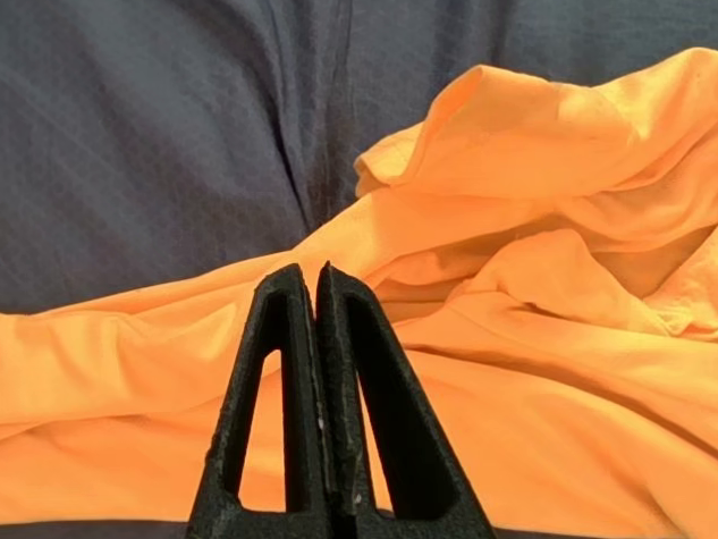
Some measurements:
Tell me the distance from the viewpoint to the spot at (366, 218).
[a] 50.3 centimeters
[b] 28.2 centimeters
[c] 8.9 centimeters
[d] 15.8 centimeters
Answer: b
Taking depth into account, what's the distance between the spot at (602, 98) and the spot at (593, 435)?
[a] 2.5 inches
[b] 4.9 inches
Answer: b
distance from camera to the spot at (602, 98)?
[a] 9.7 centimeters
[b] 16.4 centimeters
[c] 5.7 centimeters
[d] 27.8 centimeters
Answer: d
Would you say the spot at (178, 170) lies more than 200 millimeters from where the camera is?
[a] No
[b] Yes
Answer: b
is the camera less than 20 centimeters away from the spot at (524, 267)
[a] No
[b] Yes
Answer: a
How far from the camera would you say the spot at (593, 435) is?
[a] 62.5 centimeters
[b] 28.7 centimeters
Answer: b
